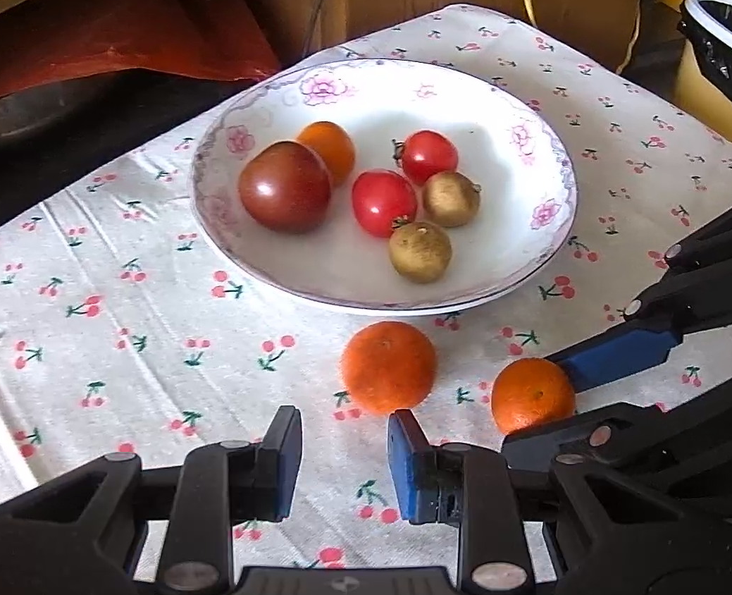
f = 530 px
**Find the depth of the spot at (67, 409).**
Approximately 18.5cm

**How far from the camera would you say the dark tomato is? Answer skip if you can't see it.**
Approximately 21.4cm

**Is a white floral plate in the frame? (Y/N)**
Y

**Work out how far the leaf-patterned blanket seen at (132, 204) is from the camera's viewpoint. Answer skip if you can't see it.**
skip

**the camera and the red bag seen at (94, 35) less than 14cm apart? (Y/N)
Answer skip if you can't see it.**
N

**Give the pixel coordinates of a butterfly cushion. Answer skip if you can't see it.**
skip

